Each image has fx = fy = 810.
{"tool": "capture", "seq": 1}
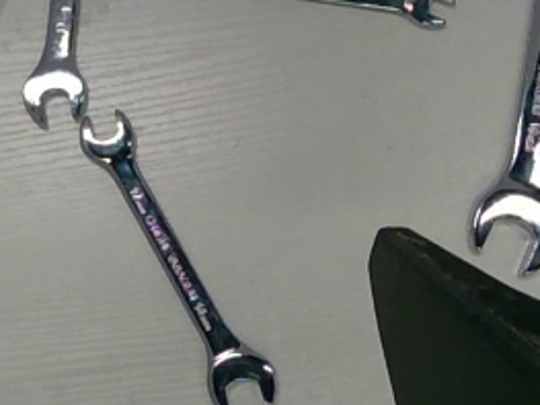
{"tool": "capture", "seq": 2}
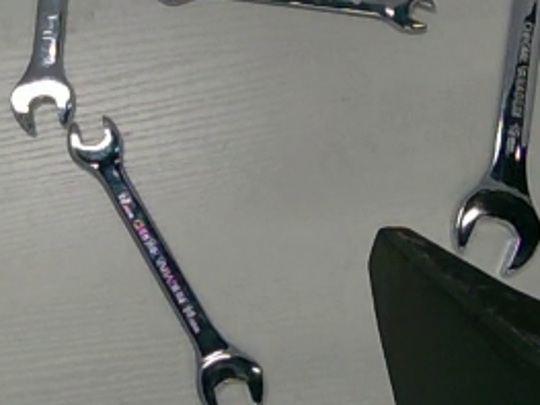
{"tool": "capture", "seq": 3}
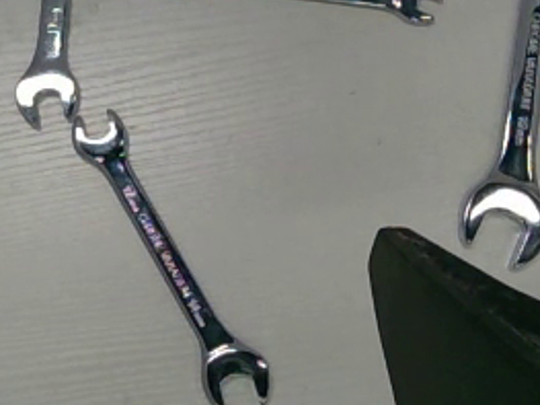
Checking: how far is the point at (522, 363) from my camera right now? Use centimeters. 9.1
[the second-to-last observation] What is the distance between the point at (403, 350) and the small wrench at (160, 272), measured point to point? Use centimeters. 22.7
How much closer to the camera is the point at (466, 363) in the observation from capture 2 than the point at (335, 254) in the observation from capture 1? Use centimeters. 25.0
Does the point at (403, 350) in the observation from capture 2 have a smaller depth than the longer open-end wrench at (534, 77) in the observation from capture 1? yes
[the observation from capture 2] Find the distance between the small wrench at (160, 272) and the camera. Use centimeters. 35.3
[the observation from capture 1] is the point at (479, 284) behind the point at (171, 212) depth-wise no
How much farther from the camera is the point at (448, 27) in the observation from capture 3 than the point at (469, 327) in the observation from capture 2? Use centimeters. 27.3
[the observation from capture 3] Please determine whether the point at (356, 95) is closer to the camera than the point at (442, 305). no
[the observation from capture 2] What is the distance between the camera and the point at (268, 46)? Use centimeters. 37.6
